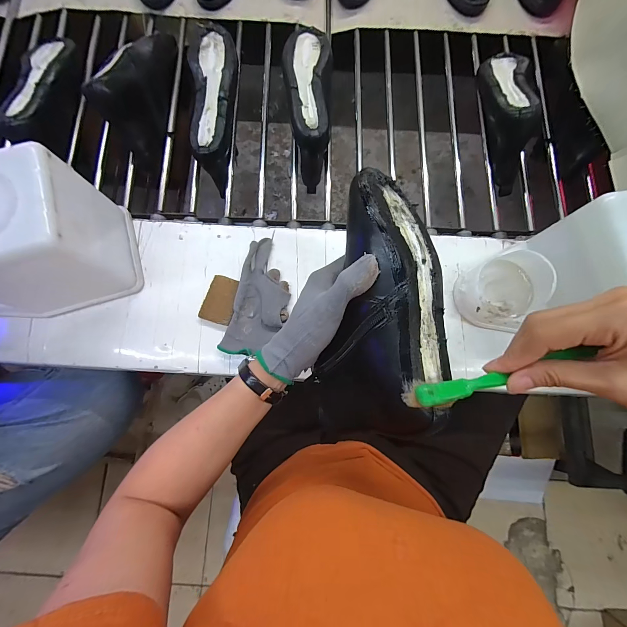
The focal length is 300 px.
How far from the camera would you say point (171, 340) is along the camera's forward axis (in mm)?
443

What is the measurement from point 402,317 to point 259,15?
2.357 feet

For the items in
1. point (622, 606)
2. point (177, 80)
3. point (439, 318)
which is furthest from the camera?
point (622, 606)

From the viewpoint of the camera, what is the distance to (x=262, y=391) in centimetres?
28.0

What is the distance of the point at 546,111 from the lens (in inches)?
22.27

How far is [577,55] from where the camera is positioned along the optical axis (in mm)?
462

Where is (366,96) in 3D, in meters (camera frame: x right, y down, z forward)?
(0.128, -0.524, 0.735)

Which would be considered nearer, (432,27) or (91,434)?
(91,434)

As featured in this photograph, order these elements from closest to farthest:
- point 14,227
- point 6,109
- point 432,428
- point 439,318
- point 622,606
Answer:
point 432,428
point 439,318
point 14,227
point 6,109
point 622,606

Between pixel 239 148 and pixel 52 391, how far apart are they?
0.632 meters

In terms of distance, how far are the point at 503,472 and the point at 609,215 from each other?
1.156 metres

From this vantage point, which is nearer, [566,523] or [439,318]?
[439,318]

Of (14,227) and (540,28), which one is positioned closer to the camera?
(14,227)

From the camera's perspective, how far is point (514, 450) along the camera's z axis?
2.778ft

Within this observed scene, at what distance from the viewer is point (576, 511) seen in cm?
116.1

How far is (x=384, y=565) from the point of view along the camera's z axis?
19.0 centimetres

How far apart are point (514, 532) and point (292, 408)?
1.152 metres

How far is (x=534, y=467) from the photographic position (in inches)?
42.81

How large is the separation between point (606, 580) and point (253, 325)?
1.583 m

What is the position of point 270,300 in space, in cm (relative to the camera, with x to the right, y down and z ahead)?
(-6.2, -1.9, 44.4)

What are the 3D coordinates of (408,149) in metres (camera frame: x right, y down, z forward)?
(0.232, -0.400, 0.741)

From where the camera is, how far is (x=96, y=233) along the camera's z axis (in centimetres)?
37.9

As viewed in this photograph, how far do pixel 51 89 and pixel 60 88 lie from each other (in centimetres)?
2.6
